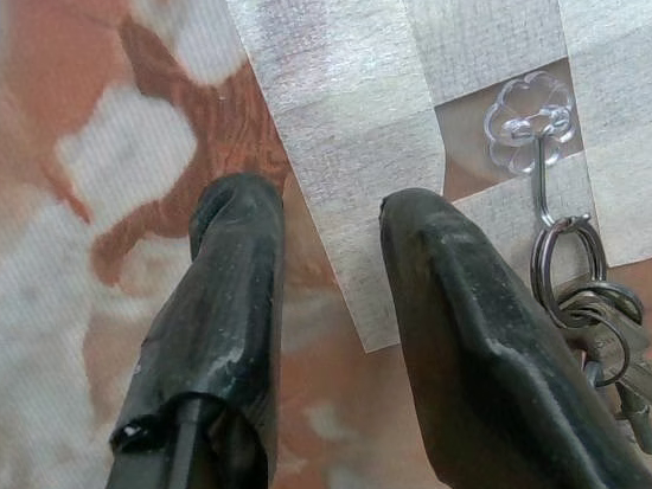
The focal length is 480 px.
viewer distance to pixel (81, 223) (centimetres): 10.9
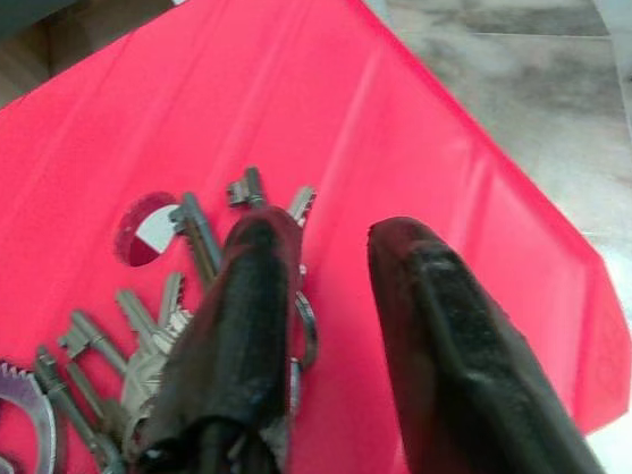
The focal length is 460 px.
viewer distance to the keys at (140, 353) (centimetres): 14.3
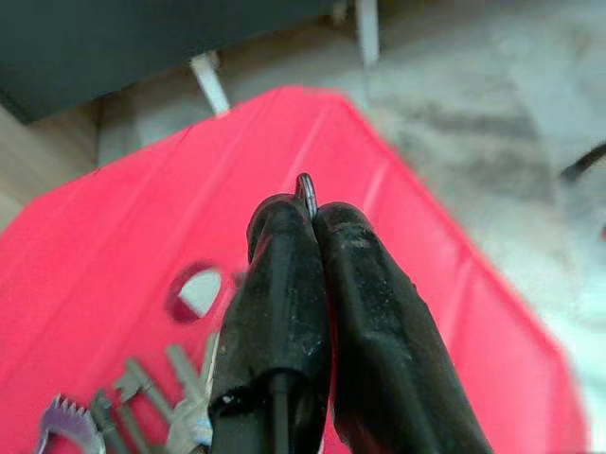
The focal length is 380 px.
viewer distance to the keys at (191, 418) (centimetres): 13.9
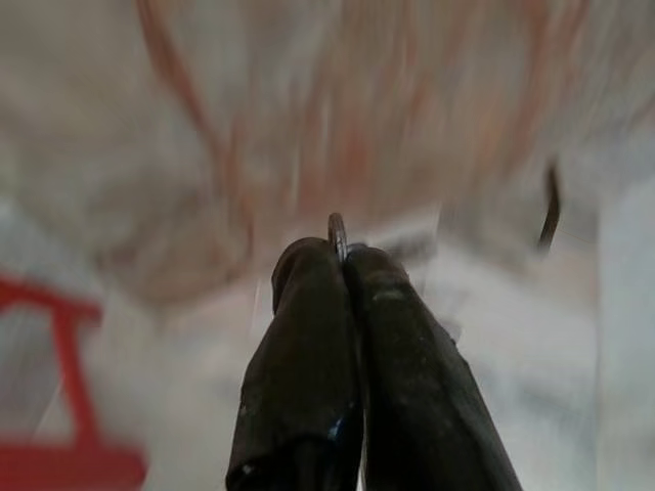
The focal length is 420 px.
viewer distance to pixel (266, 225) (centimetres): 47.2
